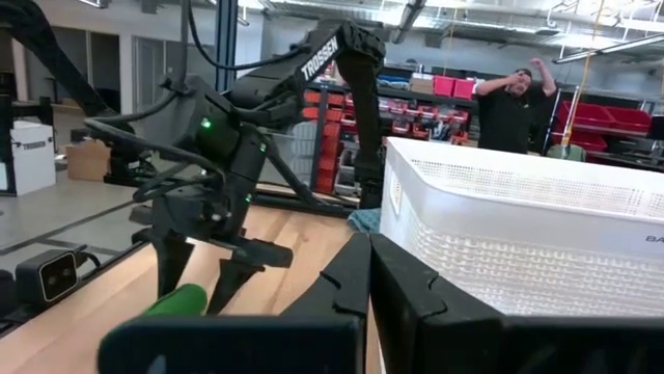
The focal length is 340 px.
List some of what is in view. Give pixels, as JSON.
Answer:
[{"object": "person", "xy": [514, 104]}]

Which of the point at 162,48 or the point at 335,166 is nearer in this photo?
the point at 335,166

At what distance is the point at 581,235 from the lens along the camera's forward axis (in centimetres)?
16.4

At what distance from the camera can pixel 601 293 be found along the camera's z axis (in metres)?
0.175

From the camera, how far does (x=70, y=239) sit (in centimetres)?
222.2

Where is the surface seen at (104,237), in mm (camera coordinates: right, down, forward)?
(-1593, 340, 2317)

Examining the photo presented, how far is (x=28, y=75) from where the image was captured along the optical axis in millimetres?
4086

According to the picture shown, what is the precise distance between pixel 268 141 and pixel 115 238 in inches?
96.68

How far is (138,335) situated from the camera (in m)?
0.035

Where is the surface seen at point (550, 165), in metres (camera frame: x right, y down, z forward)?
(0.274, -0.029, 0.422)

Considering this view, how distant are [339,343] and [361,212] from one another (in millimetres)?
679

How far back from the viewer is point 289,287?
0.460m

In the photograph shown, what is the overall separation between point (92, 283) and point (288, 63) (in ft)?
1.181

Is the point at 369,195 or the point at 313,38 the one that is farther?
the point at 369,195

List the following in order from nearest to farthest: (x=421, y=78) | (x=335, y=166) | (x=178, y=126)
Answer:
(x=178, y=126)
(x=421, y=78)
(x=335, y=166)

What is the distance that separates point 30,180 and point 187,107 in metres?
3.360

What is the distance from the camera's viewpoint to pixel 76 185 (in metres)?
3.129

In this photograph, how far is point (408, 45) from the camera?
4430 mm
